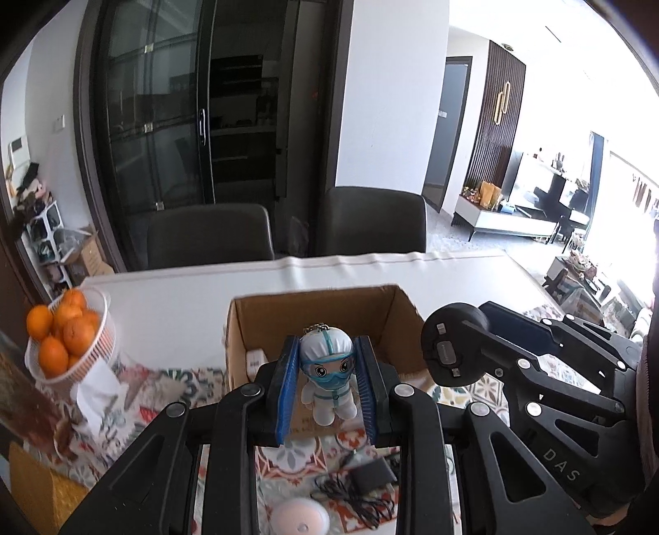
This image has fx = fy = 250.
Along the camera's viewing axis, the surface at (x=332, y=388) is 4.4in out.
Seen from the camera, the surface at (x=173, y=108) lies at a depth of 37.6in.
Of the surface at (x=510, y=116) and the surface at (x=315, y=279), the one with the larger depth is the surface at (x=510, y=116).
The distance from the camera to the surface at (x=417, y=230) is 34.1in.
The direct distance between the surface at (x=332, y=388) and the surface at (x=173, y=108) works out to 60.9in.
Relative to the camera, the surface at (x=172, y=187) sits at a depth of 49.3in.
The distance from the camera to the surface at (x=184, y=352) comes out to 15.8in.
The surface at (x=315, y=279) and the surface at (x=184, y=352) sit about 13.2in from each other.
